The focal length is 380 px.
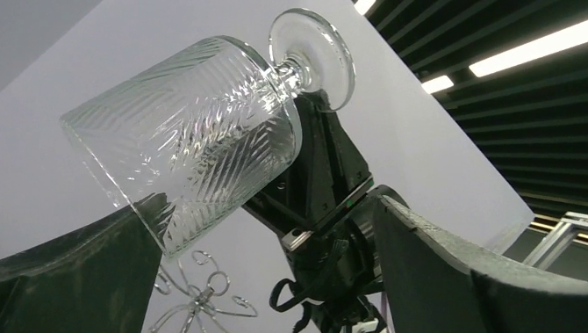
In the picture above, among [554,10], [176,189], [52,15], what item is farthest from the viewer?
[554,10]

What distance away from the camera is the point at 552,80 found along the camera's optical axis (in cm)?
228.9

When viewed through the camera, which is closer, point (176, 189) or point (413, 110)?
point (176, 189)

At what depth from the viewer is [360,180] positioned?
0.847ft

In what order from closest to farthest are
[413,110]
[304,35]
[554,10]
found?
1. [304,35]
2. [413,110]
3. [554,10]

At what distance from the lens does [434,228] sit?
105mm

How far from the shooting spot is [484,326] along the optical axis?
6.8cm

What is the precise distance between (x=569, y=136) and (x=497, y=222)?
2112 mm

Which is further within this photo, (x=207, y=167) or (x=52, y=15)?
(x=52, y=15)

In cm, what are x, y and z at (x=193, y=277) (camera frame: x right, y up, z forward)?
(-21.0, -23.0, 79.0)

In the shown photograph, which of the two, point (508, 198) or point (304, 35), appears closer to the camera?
point (304, 35)

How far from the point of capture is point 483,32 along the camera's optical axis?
7.982 ft

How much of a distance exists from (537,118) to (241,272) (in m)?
2.620

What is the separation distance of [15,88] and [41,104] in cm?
6.0

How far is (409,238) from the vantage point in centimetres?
10.8

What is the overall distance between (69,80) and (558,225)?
1.097 meters

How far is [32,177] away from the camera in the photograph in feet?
2.463

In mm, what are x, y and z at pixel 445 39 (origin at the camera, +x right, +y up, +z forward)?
(1108, 927, 2780)

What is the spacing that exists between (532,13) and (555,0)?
16.4cm

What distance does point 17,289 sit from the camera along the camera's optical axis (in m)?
0.065

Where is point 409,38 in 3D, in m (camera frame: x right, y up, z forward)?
(0.937, 1.043, 3.083)

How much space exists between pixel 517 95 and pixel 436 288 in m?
2.963

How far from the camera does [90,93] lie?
764 millimetres
